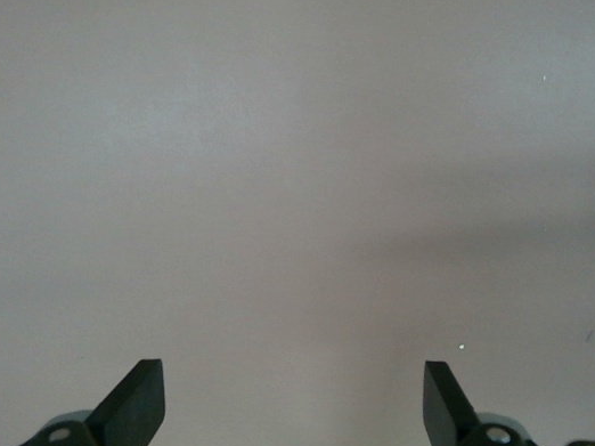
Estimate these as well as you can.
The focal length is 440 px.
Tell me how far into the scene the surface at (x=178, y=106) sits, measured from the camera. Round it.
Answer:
61 cm.
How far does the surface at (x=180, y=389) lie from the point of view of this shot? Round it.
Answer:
69 cm.
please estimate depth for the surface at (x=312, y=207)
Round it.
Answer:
62 cm.
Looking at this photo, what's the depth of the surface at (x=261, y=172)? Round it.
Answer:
62 cm.
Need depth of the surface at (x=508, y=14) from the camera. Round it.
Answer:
55 cm.
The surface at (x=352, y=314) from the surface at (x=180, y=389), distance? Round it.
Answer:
29 cm.
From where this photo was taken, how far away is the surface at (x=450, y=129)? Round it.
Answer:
59 cm.
